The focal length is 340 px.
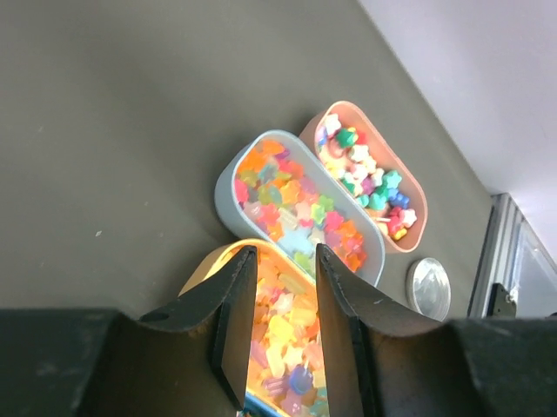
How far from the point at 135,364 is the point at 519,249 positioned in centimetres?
79.6

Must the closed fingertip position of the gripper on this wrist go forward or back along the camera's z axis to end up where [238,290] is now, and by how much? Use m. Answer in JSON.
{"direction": "back", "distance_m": 0.056}

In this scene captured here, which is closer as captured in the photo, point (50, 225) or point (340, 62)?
point (50, 225)

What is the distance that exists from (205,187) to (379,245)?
0.19 m

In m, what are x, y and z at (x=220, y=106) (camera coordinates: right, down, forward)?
(-0.060, -0.099, 0.328)

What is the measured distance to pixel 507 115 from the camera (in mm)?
581

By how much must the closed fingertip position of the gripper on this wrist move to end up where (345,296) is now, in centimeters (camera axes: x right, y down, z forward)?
(1.5, 0.4, -6.1)

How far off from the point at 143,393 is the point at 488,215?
2.340ft

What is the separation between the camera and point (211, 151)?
1.029 feet

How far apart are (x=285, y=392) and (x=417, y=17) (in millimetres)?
570

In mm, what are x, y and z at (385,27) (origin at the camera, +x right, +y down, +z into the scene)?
(172, -307, 568)

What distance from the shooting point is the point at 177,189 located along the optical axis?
28.8cm

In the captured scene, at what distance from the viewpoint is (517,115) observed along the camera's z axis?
57.4cm

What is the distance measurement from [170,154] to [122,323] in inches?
10.77

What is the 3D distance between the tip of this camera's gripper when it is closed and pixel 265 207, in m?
0.16

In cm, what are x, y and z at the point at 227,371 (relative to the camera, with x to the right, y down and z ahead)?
(-1.2, 3.5, 7.2)

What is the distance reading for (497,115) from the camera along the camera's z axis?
0.59 meters

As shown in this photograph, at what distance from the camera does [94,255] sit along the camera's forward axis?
0.791ft

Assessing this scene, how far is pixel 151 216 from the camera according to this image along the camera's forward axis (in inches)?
10.65

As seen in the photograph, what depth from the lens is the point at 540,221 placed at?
0.70 metres

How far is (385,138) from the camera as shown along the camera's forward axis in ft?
1.57

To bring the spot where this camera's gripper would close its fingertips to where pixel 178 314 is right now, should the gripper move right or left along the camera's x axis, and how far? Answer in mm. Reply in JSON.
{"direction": "left", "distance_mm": 24}

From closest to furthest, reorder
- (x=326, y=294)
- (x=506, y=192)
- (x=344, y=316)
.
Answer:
(x=344, y=316), (x=326, y=294), (x=506, y=192)

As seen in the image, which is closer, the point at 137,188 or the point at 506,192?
the point at 137,188

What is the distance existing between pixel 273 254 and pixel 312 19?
32.4 centimetres

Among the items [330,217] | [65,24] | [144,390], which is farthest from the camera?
[330,217]

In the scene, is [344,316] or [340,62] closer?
[344,316]
